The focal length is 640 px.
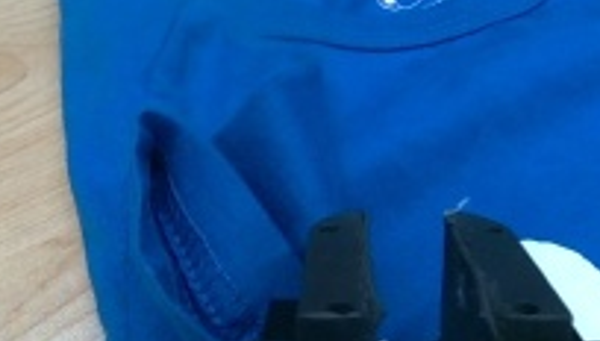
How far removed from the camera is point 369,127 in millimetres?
145

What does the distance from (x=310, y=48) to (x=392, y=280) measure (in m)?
0.072

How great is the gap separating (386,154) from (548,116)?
41 millimetres

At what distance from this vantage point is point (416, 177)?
13.7 cm

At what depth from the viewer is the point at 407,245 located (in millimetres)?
128

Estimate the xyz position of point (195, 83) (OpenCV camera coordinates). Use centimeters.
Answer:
(-2.4, -2.0, 15.1)

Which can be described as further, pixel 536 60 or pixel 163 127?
pixel 536 60

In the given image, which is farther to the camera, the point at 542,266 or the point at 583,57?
the point at 583,57

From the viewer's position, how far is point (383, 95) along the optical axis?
151 millimetres

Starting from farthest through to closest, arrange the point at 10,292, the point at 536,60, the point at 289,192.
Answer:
the point at 536,60 > the point at 10,292 > the point at 289,192

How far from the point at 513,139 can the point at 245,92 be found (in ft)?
0.200

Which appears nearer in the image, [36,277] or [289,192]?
[289,192]

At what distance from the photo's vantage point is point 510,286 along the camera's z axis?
0.078m

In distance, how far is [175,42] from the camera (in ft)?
0.521

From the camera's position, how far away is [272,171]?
11.2 cm

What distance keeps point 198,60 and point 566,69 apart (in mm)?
89

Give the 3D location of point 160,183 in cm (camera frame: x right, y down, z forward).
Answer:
(-2.5, 0.3, 11.6)

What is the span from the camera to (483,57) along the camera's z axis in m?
0.157

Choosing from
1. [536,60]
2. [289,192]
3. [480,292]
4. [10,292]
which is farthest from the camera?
[536,60]

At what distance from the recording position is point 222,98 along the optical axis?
0.146 meters

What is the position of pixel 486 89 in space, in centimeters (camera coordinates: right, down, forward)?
(4.4, -1.9, 15.0)

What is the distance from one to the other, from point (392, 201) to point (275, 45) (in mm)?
53
